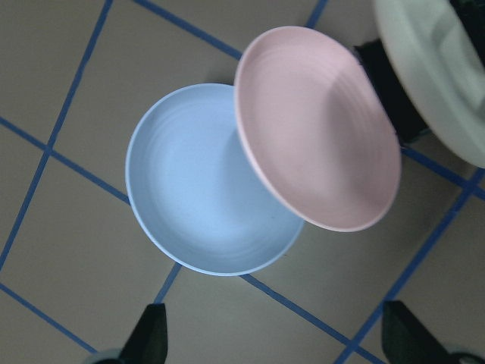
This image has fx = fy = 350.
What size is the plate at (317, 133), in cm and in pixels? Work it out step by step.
Real size ≈ 19.4 cm
Edge pixels: (265, 32), (363, 228)
Size in the image = √((363 − 265)² + (228 − 32)²) = 219 px
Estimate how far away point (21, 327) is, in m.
0.544
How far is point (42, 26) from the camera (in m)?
0.461
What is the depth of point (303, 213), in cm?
29.0
